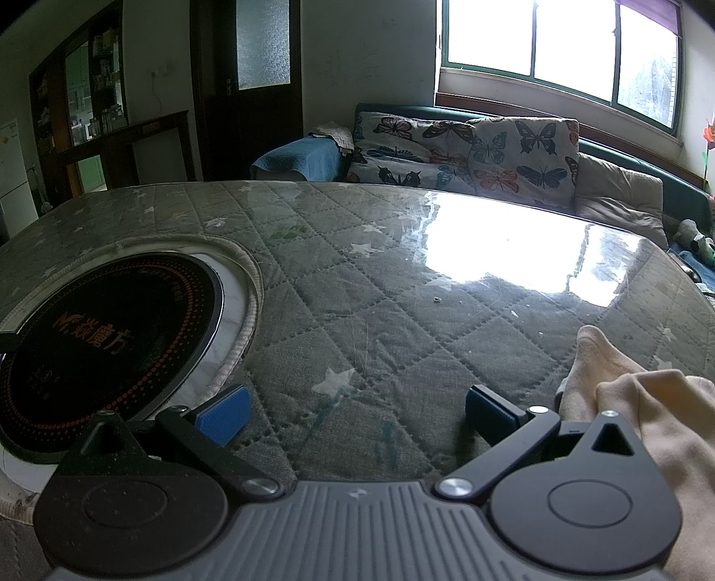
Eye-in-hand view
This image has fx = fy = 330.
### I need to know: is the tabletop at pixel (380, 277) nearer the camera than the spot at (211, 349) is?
No

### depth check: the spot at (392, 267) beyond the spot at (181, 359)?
Yes

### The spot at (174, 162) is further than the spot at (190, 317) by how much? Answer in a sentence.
The spot at (174, 162) sits 196.0 cm further back.

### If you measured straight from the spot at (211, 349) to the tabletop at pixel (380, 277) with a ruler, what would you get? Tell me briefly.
13.0 cm or so.

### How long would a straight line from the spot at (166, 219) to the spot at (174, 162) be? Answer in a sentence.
I get 243.1 cm.

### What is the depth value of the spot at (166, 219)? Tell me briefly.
Depth: 36.4 cm.

